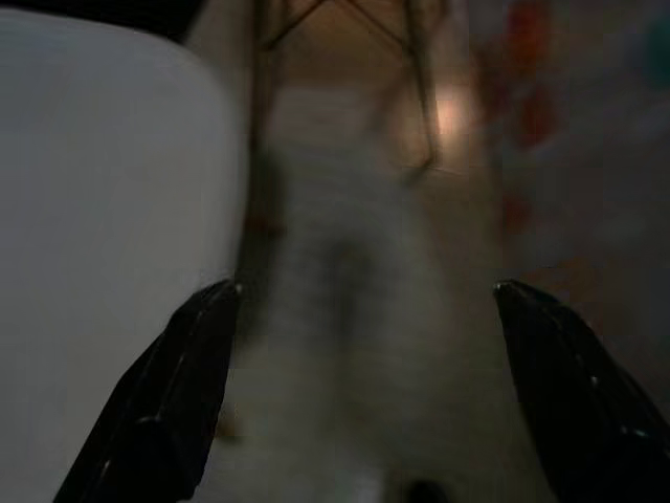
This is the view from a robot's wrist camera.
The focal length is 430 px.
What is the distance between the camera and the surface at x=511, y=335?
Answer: About 104 millimeters.
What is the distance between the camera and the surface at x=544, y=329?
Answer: About 87 millimeters.
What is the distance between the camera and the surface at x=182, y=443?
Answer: About 74 millimeters.
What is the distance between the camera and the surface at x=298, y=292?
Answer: About 798 millimeters.
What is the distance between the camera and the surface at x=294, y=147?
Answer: About 887 millimeters.
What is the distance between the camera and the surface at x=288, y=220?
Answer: About 834 millimeters.
